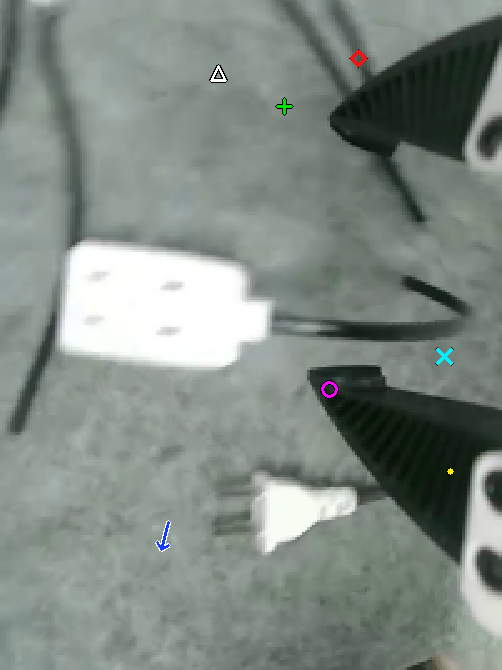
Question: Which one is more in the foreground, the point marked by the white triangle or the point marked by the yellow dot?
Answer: The point marked by the yellow dot

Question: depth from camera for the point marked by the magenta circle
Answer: 12.0 cm

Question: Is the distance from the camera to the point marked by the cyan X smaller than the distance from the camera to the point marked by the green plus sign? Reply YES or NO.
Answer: NO

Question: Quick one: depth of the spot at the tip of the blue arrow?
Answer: 15.1 cm

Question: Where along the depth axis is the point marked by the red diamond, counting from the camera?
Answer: 18.8 cm

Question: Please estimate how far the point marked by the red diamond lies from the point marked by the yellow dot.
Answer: 16.9 cm

